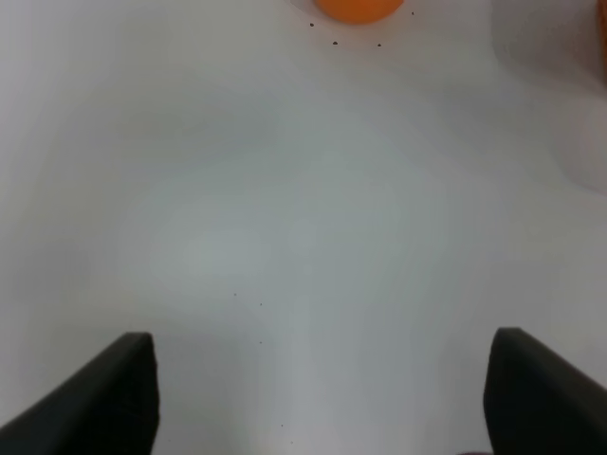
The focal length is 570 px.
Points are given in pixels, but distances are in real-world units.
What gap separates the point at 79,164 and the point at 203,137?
0.085 m

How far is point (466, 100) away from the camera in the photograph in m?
0.458

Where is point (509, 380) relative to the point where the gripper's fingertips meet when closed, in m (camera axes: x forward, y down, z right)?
(-0.020, -0.003, 0.033)

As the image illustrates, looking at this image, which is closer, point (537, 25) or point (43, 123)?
point (43, 123)

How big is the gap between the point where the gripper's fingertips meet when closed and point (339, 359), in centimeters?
24.1

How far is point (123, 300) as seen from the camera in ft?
1.174

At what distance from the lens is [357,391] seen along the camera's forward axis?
1.155 feet

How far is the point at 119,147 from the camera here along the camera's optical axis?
0.402 m

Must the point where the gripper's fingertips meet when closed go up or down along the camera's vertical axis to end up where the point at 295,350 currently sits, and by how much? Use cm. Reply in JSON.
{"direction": "down", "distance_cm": 4.4}

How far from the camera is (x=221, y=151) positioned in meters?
0.411

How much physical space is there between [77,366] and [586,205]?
1.195 feet

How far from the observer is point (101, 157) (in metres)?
0.396

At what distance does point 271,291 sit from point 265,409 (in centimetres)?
7.3

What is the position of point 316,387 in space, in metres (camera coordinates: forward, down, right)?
(0.350, 0.095, 0.004)

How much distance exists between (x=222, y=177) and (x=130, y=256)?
0.082m

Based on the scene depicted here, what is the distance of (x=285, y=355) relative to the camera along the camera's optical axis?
0.356m

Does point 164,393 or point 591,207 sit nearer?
point 164,393

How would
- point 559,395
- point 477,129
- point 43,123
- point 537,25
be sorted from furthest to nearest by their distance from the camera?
point 537,25 > point 477,129 > point 43,123 > point 559,395

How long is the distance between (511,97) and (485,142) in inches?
2.11

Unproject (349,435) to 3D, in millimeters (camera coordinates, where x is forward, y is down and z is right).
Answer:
(341, 121, 24)

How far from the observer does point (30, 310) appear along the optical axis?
348 millimetres

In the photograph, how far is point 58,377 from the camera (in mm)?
334

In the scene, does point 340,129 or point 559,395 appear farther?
point 340,129

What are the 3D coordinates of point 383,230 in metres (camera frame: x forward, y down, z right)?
(0.401, 0.000, 0.052)

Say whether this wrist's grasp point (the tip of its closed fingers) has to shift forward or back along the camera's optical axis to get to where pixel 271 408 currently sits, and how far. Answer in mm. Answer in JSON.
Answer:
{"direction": "forward", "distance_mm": 218}

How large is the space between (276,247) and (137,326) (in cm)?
10.0

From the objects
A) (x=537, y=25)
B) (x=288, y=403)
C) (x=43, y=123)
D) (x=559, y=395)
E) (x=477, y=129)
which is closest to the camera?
(x=559, y=395)
